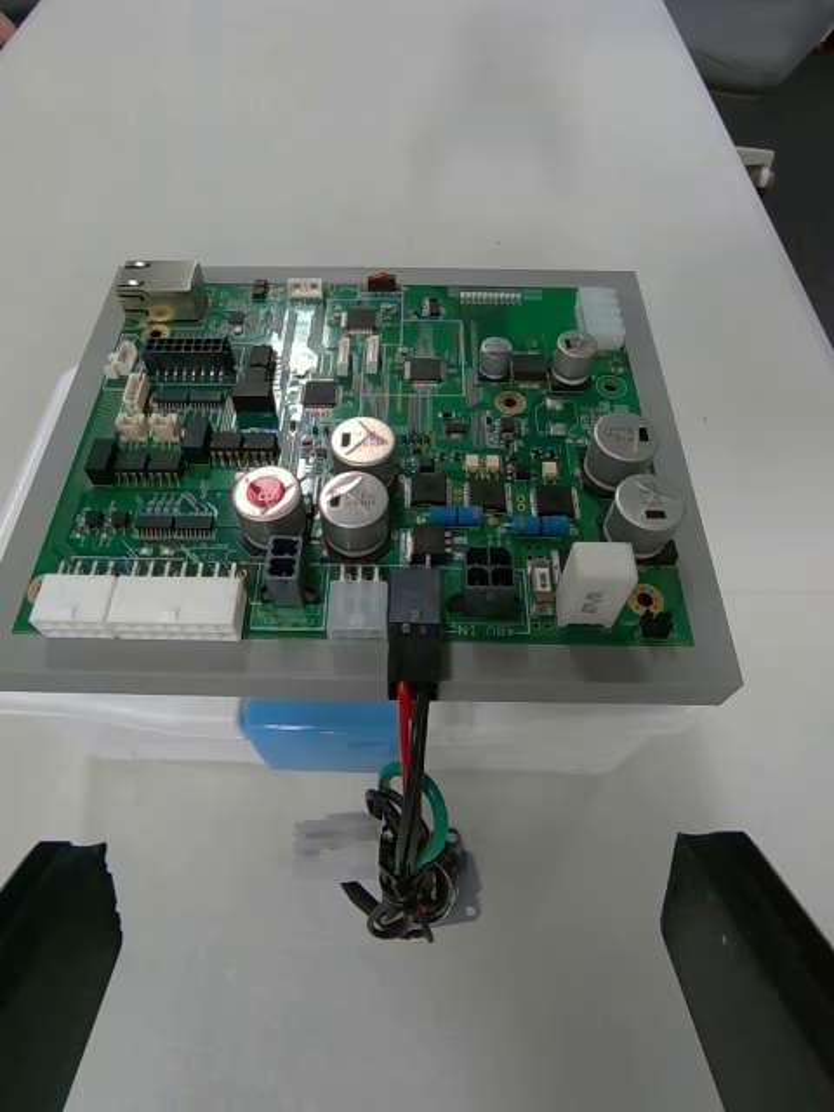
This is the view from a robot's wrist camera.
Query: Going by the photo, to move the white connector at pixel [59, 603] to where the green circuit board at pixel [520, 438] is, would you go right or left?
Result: right
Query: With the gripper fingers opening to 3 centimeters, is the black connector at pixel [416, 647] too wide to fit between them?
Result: no
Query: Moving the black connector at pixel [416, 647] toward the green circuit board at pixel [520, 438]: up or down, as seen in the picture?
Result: up
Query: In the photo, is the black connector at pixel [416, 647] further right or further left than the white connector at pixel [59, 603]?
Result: right
